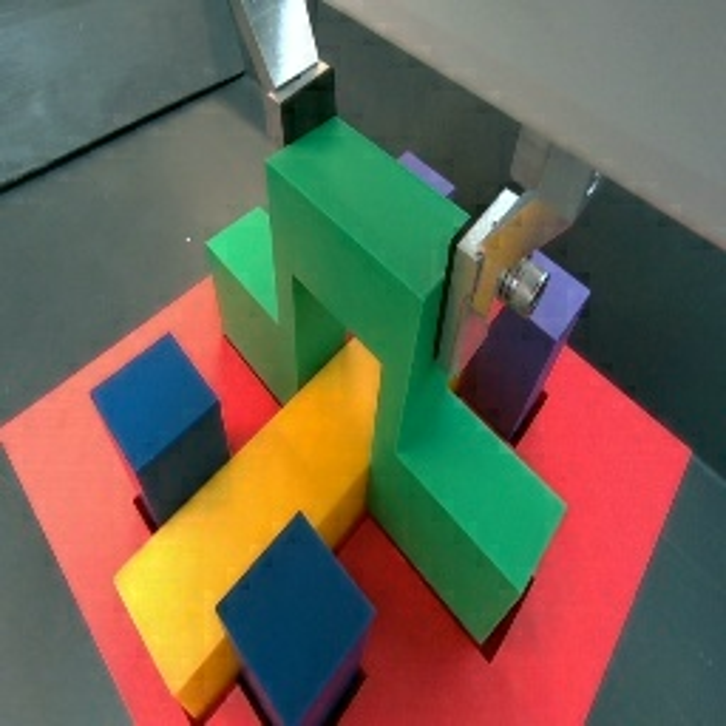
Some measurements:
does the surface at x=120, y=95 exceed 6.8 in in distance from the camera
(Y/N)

Y

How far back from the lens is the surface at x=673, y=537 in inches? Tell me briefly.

Estimated at 9.8 in.

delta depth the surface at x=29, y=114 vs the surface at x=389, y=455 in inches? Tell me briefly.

Around 8.0 in, I think.

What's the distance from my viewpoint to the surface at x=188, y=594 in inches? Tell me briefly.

I'd estimate 5.5 in.

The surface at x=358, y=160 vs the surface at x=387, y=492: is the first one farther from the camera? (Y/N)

N

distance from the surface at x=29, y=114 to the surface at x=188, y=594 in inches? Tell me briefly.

Straight line: 14.2 in.

